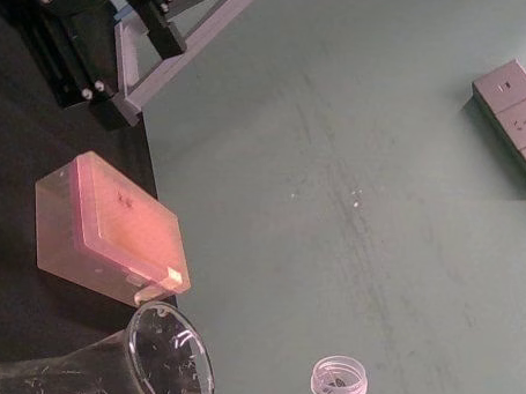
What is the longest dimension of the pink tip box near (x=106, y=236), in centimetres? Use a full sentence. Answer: The true length of the pink tip box near (x=106, y=236), not its pixel size, is 13.6 centimetres.
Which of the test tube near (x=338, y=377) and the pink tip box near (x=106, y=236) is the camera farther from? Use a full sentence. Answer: Measured from the camera, the farther of the test tube near (x=338, y=377) and the pink tip box near (x=106, y=236) is the pink tip box.
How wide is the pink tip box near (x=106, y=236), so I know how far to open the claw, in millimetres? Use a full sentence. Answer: Width-wise, the pink tip box near (x=106, y=236) comes in at 95 millimetres.
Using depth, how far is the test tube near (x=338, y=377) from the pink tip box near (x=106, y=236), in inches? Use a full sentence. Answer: The pink tip box near (x=106, y=236) lies at a distance from the test tube near (x=338, y=377) of about 9.4 inches.
